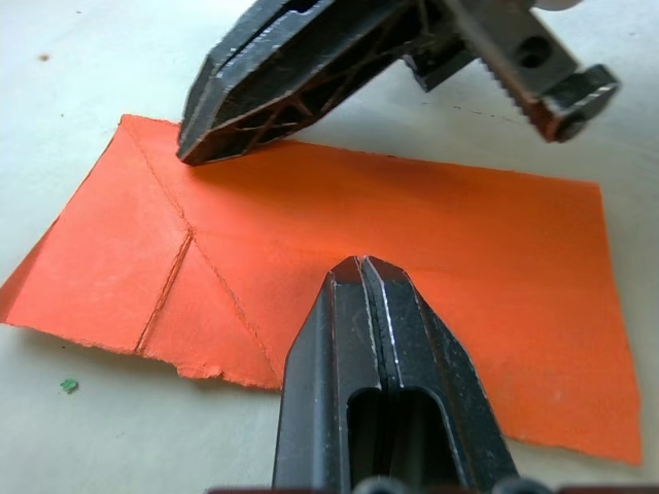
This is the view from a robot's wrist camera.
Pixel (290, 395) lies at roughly 6.1cm from the camera.
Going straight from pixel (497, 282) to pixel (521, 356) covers 1.8cm.
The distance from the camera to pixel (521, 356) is 9.0cm.
